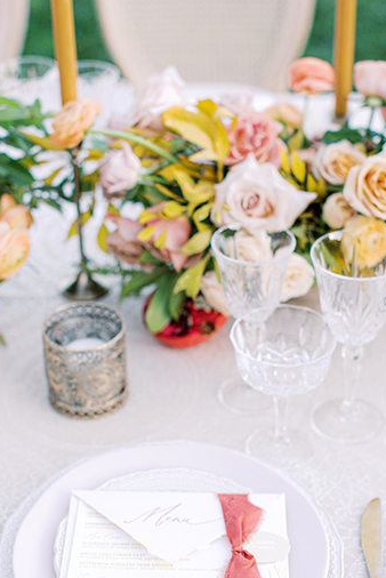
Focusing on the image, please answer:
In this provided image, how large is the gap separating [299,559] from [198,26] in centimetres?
166

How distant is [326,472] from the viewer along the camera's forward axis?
0.81 meters

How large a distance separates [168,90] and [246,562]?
598 mm

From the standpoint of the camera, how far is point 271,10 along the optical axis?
6.50ft

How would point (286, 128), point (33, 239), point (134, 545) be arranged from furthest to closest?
1. point (33, 239)
2. point (286, 128)
3. point (134, 545)

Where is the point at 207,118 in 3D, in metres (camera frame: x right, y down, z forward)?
(0.02, -0.20, 0.92)

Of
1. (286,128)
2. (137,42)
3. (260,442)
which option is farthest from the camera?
(137,42)

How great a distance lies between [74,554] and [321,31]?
4.01 meters

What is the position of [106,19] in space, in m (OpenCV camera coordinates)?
(-0.22, -0.69, 1.97)

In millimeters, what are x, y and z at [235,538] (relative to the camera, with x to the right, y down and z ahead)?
(38, 221, 665)

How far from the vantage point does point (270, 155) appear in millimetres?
938

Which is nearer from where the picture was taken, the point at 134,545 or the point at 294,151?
the point at 134,545

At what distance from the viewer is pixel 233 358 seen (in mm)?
1001

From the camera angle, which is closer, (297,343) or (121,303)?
(297,343)

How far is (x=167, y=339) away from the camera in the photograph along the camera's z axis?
1003 mm

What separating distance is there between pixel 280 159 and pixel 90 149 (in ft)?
0.84

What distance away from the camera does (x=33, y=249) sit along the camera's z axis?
123 centimetres

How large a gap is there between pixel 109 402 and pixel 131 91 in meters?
0.58

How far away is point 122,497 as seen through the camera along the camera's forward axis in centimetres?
72

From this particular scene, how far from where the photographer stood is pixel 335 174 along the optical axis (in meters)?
0.93

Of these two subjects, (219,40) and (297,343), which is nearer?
(297,343)

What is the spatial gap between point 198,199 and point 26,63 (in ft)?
1.70

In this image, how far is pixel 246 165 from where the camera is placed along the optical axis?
878mm
